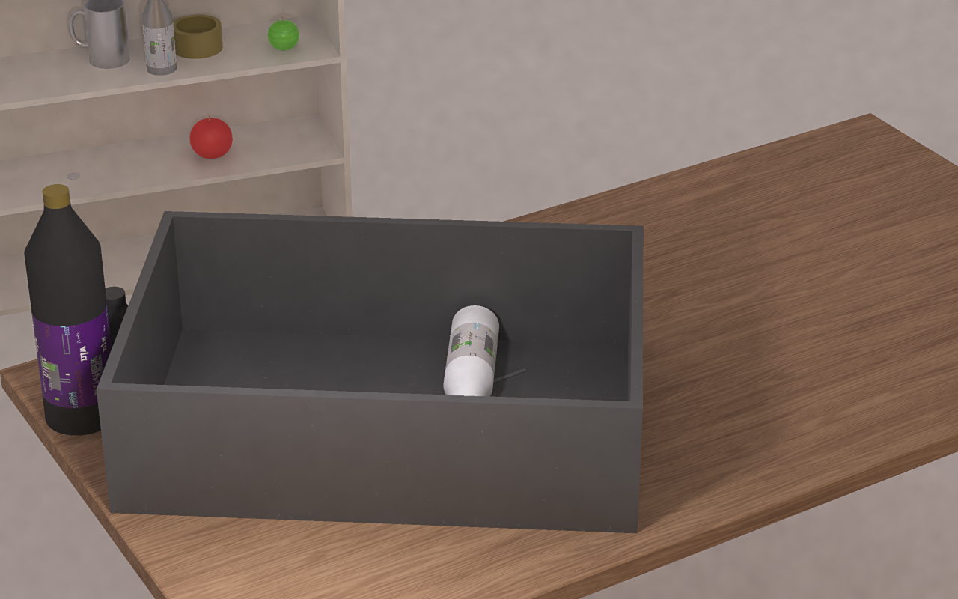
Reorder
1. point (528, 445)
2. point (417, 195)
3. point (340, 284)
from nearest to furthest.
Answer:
point (528, 445), point (340, 284), point (417, 195)

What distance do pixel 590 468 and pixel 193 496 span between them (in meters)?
0.451

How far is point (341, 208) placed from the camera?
4355 millimetres

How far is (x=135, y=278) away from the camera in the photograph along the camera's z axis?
429.2cm

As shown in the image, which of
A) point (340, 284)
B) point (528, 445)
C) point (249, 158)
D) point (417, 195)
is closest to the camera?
point (528, 445)

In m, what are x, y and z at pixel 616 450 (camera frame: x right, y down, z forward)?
(0.151, 0.166, 2.420)

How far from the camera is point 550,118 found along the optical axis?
4.896m

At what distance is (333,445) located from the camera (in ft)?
8.010

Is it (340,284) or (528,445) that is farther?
(340,284)

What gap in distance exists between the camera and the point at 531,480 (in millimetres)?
2449

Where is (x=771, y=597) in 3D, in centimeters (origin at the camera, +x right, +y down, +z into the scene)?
(46.2, 47.0, 348.1)

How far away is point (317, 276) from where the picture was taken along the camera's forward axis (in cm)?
278.2

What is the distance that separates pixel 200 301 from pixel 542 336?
1.444 feet

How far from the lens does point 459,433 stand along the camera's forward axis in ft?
7.943

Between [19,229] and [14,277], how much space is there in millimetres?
105

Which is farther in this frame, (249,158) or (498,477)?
(249,158)

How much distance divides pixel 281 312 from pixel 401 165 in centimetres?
192.0

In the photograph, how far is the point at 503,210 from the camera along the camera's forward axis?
14.899 ft

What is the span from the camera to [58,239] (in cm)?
251.8

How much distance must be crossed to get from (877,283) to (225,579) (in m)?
1.021

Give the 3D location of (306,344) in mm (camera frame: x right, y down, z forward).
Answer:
(-220, 57, 2808)

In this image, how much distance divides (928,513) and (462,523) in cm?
141.1

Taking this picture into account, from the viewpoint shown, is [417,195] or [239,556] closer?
[239,556]
